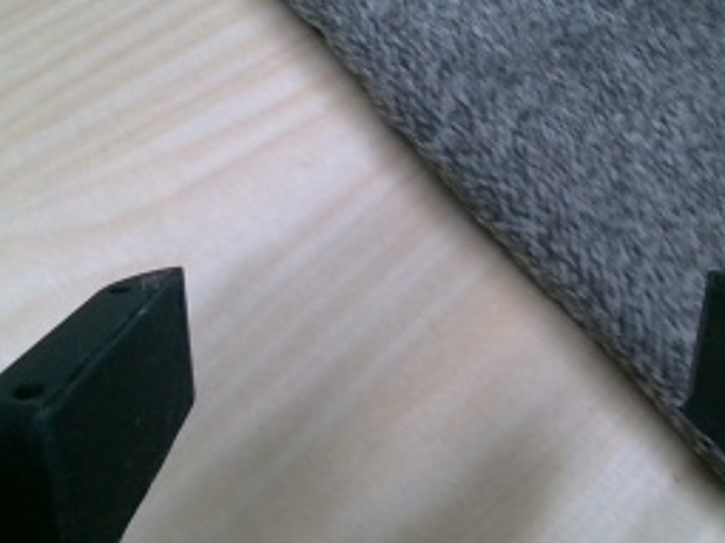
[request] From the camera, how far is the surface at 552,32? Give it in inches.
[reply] It's roughly 6.2 in from the lens.
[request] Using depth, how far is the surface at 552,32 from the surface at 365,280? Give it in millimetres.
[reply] ~82 mm
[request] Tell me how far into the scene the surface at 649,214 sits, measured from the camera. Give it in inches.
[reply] I'd say 5.4 in.
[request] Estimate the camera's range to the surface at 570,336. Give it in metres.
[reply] Around 0.136 m.
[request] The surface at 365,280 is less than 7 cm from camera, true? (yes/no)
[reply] no
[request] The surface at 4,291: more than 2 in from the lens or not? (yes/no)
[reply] yes
